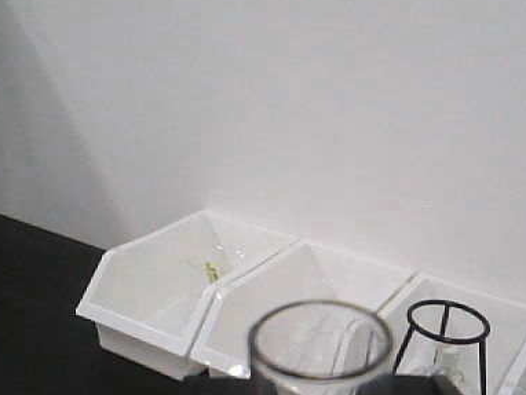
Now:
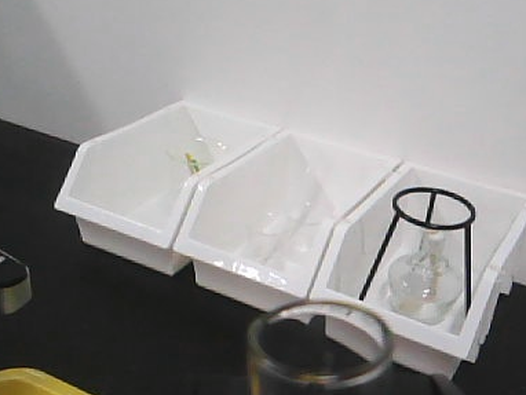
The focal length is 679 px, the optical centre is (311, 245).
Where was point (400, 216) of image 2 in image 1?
[414, 328]
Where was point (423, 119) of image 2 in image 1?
[436, 233]
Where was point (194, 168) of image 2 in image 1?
[214, 276]
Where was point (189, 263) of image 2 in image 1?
[204, 371]
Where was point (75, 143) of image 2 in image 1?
[101, 249]
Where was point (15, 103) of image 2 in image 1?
[44, 209]
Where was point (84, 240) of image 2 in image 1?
[103, 346]
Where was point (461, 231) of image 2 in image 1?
[476, 346]
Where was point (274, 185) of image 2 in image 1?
[290, 293]
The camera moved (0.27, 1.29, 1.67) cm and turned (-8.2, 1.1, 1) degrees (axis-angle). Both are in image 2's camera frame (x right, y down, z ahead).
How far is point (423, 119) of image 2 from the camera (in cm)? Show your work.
Same point in image 1: (436, 233)
Lens distortion: small
Without the rotation = (436, 233) rotated by (8.2, -1.1, -1) degrees = (423, 133)
Parallax in y = 133 - 119 = 14 px
Pixels from centre = 133 - 245 = -112 px
Depth = (focal length * move down - pixels from centre * move ahead) / parallax = (679 * 1.29 - (-112) * 1.67) / 14 = (875.91 - (-187.04)) / 14 = 1062.95 / 14 = 75.9 cm
